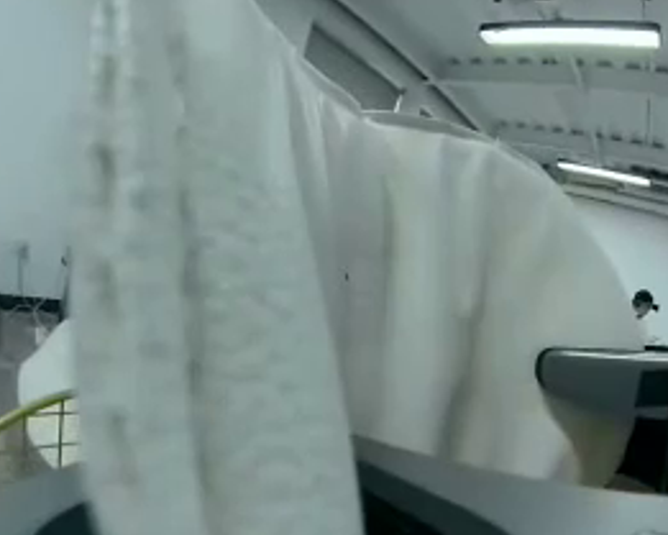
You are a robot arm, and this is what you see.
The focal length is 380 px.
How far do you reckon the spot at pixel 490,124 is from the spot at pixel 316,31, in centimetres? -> Straight line: 301.9 cm.
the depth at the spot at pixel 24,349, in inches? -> Depth: 56.9 in.
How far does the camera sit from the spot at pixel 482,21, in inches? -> Looks like 109.6 in.
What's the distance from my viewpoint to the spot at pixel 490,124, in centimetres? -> That's 486.0 cm.
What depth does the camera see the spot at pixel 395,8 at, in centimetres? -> It's about 296.3 cm away.
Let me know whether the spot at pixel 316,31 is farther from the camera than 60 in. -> yes
